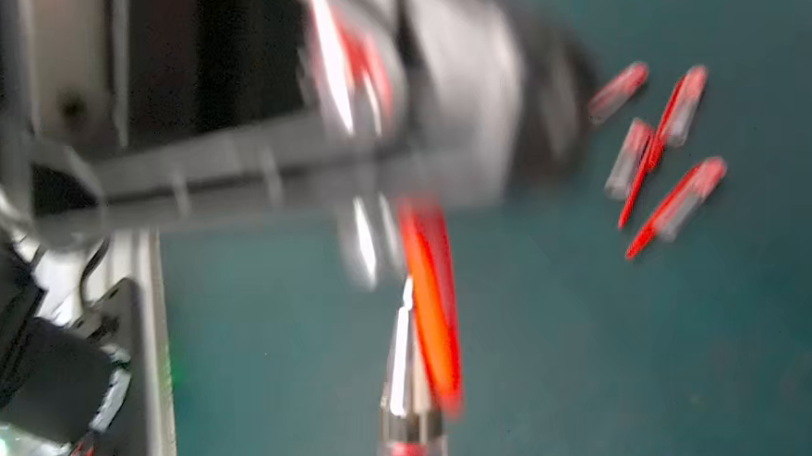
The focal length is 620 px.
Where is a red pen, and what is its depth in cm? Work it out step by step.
Pixel: (698, 185)
Edges: (637, 255), (720, 157)
Size in pixels = sqrt((720 - 637)^2 + (255 - 157)^2) = 128 px
Real size: about 5.2 cm
Distance from the camera = focal length * real size / size in pixels = 620 * 5.2 / 128 = 25.2 cm
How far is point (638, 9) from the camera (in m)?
0.34
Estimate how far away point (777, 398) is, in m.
0.21
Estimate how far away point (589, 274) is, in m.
0.27
